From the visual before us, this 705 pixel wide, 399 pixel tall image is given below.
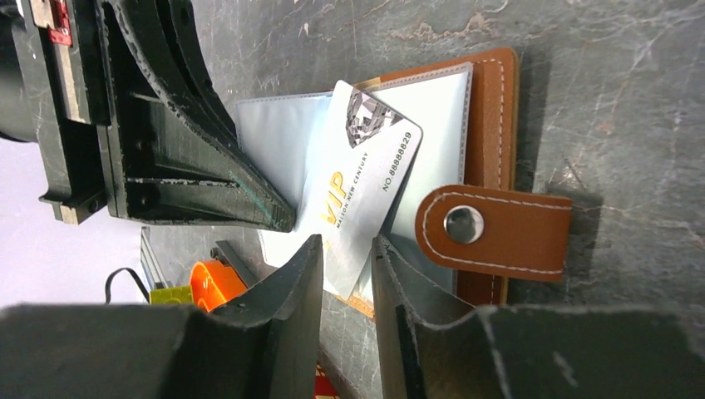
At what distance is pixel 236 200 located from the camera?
0.18 meters

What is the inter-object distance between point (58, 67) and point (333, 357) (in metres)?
0.17

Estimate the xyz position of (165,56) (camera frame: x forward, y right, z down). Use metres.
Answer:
(0.150, -0.078, -0.060)

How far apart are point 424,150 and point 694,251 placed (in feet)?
0.25

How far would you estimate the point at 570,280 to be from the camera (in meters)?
0.10

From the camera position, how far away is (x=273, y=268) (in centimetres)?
24.4

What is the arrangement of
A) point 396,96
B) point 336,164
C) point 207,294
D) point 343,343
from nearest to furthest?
point 396,96
point 336,164
point 343,343
point 207,294

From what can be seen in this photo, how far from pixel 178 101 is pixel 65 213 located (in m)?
0.07

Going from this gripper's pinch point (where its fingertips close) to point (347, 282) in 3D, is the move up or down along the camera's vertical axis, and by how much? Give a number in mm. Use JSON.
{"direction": "down", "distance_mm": 20}

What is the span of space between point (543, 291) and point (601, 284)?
1.5cm

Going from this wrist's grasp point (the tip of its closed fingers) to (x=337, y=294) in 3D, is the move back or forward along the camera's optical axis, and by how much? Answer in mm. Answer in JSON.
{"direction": "forward", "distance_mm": 19}

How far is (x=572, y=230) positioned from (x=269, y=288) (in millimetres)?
82

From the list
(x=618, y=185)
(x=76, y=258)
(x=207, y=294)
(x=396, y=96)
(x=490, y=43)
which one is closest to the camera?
(x=618, y=185)

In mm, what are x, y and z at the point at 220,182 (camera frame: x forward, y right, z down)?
(173, -63, -9)

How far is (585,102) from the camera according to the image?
94 millimetres

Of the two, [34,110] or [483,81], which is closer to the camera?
[483,81]

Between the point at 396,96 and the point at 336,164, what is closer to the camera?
the point at 396,96

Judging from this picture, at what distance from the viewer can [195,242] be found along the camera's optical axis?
40.6 centimetres

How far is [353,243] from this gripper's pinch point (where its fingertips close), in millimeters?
8

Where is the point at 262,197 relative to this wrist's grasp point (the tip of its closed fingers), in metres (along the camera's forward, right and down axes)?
(0.023, -0.041, -0.018)

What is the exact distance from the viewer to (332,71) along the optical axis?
0.608 feet

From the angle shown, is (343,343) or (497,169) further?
(343,343)

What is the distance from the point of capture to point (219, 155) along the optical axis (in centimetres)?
16.8

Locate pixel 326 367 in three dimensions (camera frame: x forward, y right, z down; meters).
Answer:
(0.194, -0.013, 0.091)

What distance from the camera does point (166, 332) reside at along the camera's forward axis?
3.3 cm

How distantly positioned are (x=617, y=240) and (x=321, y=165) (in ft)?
0.38

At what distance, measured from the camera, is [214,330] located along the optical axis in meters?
0.04
